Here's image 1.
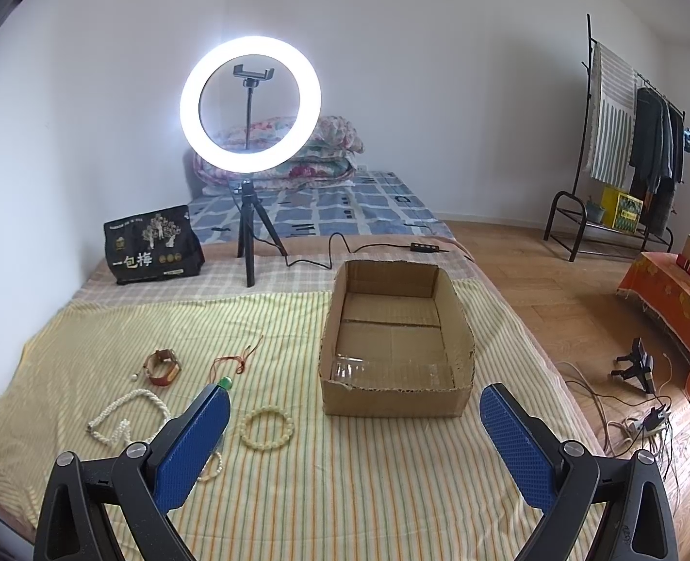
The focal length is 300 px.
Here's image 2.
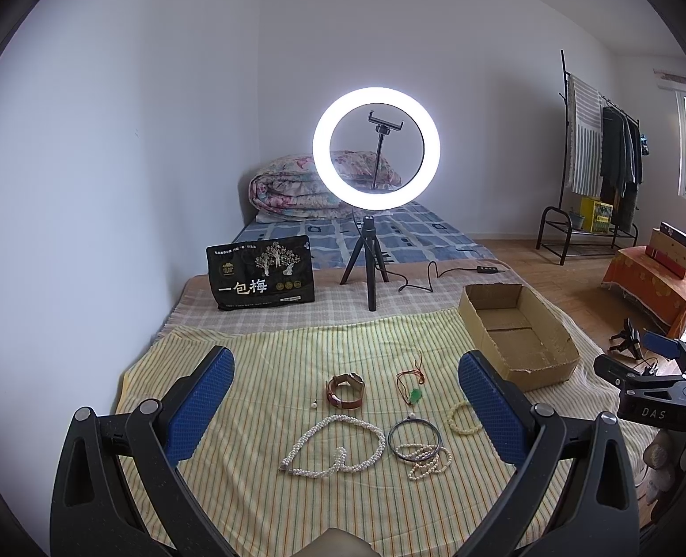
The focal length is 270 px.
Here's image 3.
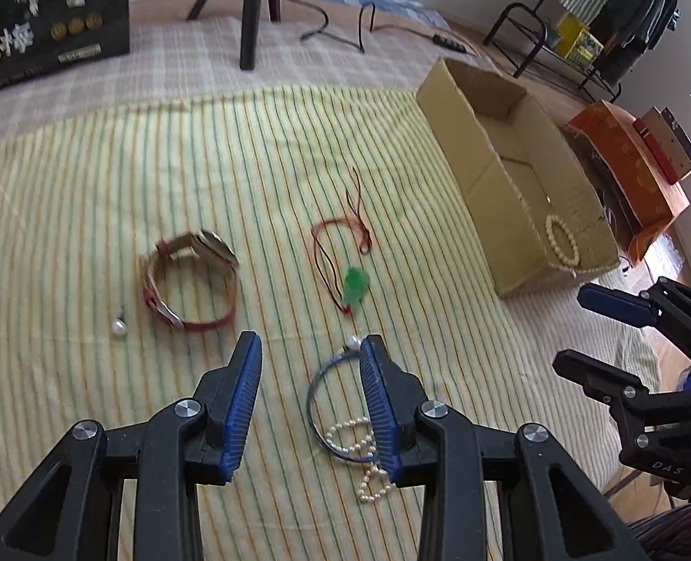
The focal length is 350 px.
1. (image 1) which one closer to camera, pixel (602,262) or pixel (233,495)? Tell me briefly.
I'd say pixel (233,495).
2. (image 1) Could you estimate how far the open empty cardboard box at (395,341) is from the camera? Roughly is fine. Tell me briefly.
It's 41 cm away.
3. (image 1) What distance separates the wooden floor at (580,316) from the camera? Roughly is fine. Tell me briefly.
The depth is 97 cm.
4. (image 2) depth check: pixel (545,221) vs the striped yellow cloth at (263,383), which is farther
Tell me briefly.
pixel (545,221)
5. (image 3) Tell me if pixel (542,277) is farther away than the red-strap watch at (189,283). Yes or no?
yes
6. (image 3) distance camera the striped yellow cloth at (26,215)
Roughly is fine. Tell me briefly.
Depth: 16 cm.
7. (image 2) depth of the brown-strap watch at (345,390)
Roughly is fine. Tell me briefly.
Its depth is about 39 cm.
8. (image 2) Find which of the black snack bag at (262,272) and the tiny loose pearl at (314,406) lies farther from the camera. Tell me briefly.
The black snack bag is more distant.
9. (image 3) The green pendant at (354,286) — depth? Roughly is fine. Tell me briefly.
The depth is 23 cm.
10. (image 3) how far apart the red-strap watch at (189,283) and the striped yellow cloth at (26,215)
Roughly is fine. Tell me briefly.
~14 cm
